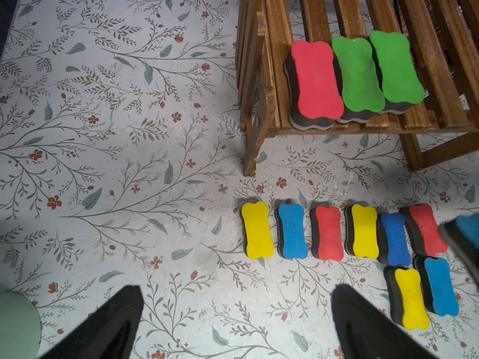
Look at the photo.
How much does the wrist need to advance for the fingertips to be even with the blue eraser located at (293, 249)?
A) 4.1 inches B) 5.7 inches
B)
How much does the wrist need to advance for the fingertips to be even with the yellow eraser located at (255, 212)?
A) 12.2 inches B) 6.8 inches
B)
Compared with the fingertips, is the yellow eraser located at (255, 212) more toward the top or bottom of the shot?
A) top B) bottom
A)
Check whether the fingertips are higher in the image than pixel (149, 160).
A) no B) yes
A)
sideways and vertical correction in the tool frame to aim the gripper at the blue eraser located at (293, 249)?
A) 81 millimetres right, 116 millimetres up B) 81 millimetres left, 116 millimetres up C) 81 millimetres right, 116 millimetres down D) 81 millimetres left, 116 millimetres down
C)
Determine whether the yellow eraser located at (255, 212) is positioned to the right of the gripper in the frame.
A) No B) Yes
B)
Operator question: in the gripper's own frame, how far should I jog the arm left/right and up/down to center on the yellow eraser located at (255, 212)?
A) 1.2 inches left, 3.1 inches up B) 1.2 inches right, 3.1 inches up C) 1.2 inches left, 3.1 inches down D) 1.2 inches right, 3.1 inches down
D)
